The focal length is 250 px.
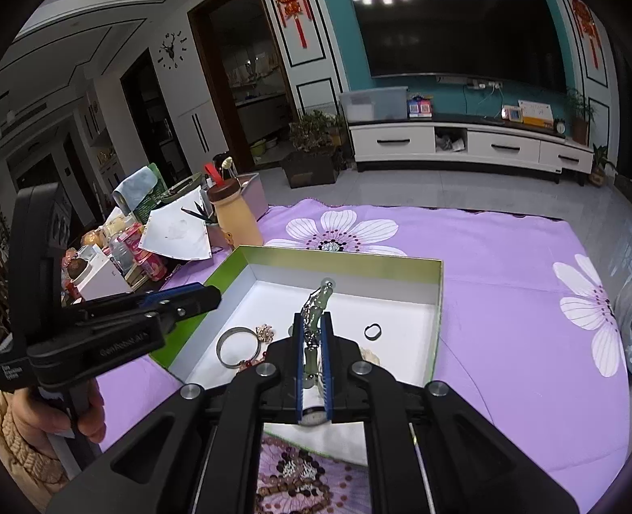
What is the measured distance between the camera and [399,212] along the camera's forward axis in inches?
18.22

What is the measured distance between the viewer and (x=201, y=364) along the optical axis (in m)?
0.283

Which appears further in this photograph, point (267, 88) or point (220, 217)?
point (267, 88)

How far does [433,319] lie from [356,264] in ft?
0.375

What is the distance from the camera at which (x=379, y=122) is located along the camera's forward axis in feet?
4.937

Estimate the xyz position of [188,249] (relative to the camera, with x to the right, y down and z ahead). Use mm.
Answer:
(-253, -14, 448)

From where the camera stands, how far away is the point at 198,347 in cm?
28.9

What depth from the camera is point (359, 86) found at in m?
1.631

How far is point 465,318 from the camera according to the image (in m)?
0.253

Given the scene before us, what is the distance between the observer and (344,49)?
4.720ft

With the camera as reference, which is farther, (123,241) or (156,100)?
(156,100)

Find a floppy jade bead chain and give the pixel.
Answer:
(314, 313)

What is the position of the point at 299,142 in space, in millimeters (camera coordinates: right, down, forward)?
(-130, -937, 1876)

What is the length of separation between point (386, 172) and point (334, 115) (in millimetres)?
648

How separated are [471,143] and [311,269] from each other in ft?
5.477

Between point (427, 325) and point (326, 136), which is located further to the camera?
point (326, 136)

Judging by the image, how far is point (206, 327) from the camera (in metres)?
0.303

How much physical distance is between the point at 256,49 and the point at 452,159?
3.611 metres
